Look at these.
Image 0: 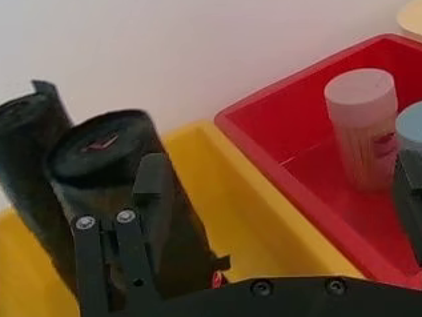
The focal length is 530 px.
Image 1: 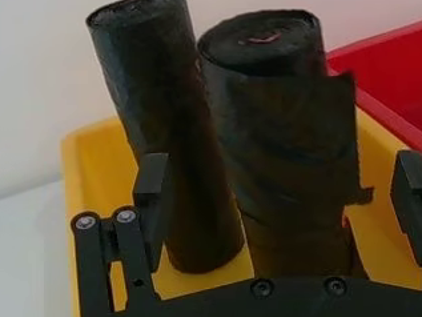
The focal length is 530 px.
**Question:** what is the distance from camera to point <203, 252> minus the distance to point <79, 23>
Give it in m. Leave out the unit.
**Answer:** -0.104

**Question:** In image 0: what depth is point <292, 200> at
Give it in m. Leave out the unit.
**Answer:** 0.305

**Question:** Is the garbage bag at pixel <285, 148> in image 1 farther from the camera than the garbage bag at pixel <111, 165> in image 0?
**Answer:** no

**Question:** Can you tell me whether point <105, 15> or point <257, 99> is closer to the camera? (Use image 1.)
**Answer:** point <257, 99>

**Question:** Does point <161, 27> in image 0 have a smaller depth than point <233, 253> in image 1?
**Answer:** no

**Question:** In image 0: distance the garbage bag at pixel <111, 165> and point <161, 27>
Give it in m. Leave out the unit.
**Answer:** 0.279

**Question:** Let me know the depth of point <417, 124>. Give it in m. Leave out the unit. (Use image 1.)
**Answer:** 0.397

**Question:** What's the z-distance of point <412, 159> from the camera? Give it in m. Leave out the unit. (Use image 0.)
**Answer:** 0.162

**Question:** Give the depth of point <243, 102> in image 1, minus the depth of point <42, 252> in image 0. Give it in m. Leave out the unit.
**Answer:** -0.240

